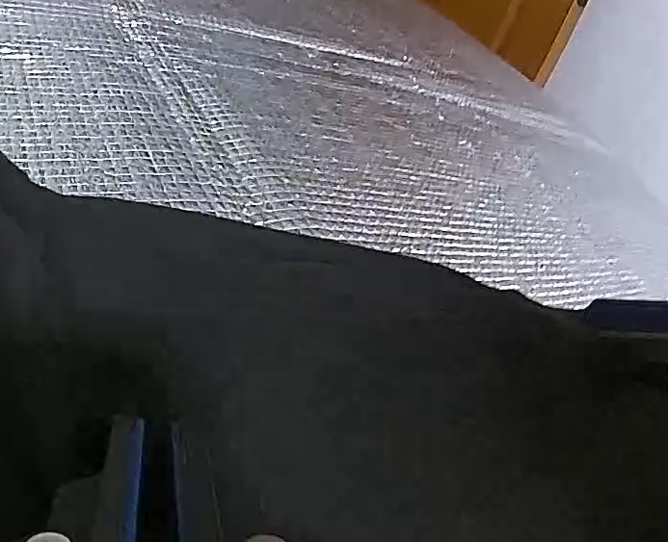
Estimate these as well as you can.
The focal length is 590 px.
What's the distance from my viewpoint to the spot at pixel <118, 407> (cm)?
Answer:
12.0 cm.
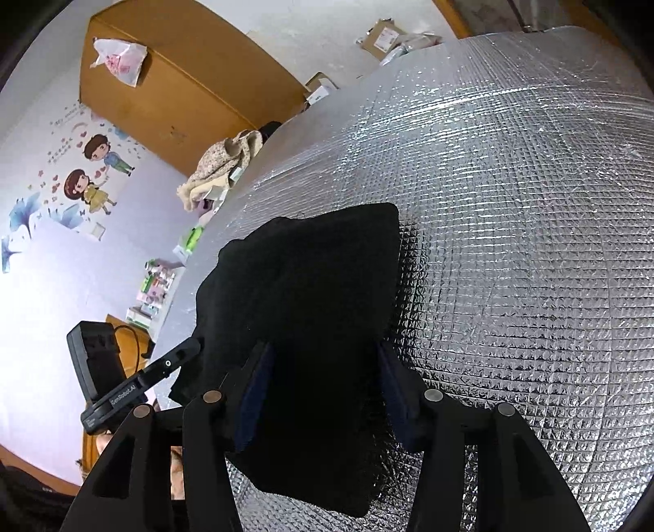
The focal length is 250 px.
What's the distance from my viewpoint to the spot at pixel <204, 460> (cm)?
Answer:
4.5 cm.
